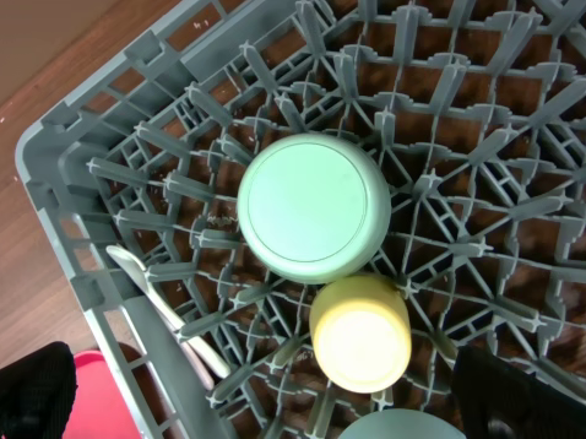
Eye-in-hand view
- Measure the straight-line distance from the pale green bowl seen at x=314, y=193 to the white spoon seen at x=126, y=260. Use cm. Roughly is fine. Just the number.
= 19
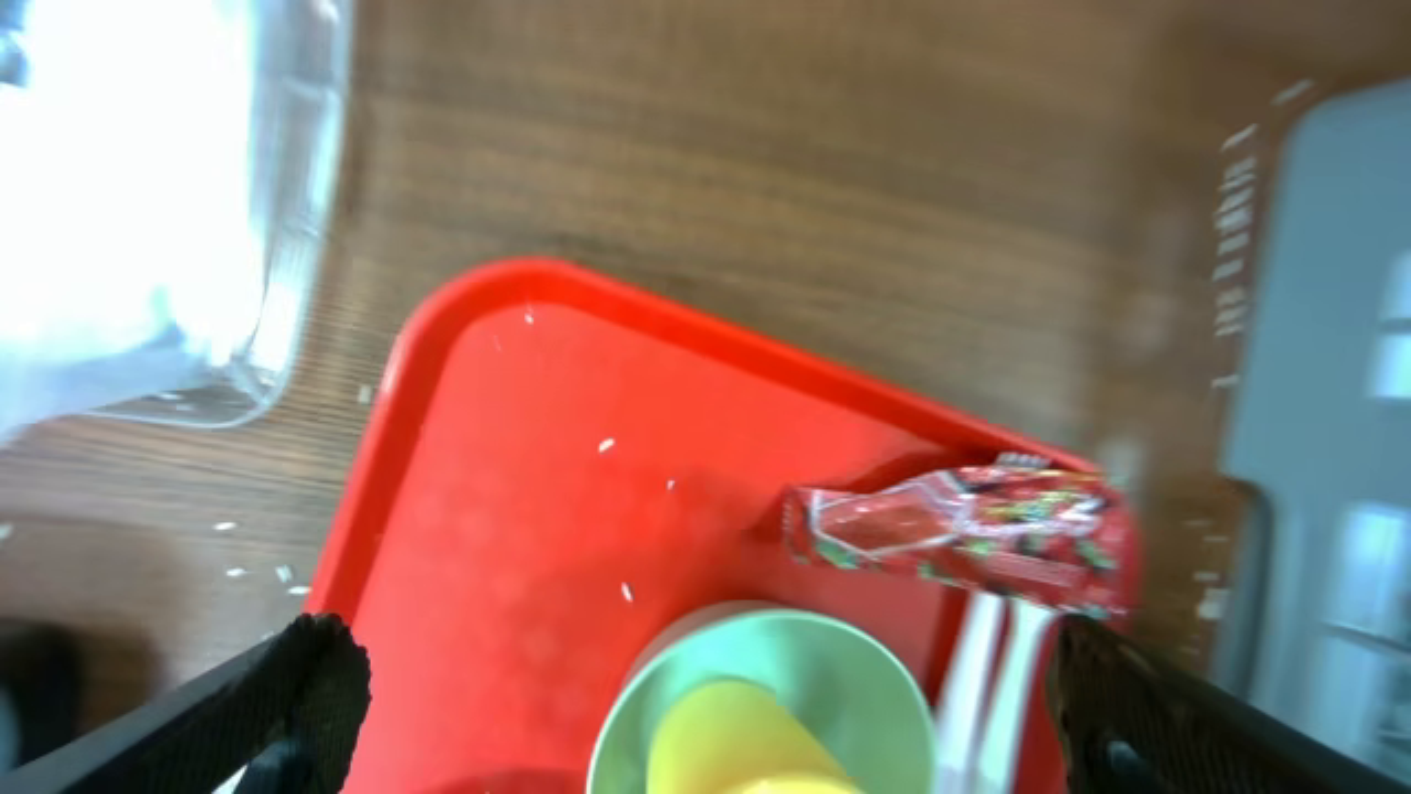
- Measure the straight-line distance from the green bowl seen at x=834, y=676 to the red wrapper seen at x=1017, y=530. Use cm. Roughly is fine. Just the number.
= 9
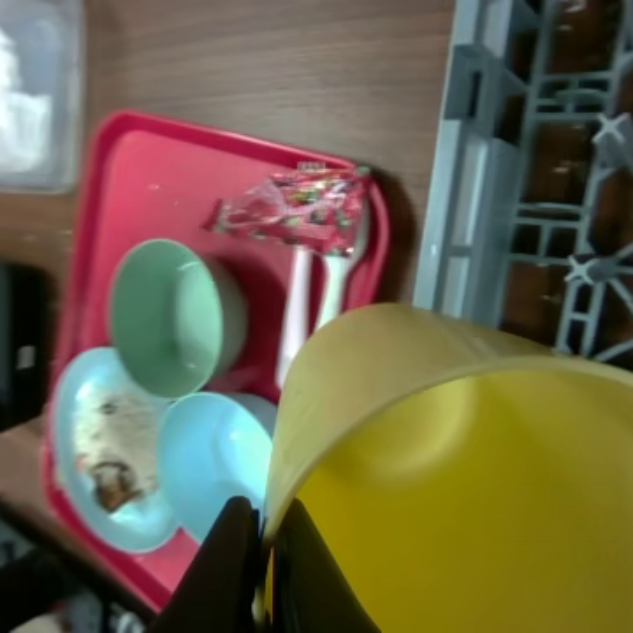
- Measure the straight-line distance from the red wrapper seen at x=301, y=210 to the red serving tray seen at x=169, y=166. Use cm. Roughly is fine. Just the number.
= 14
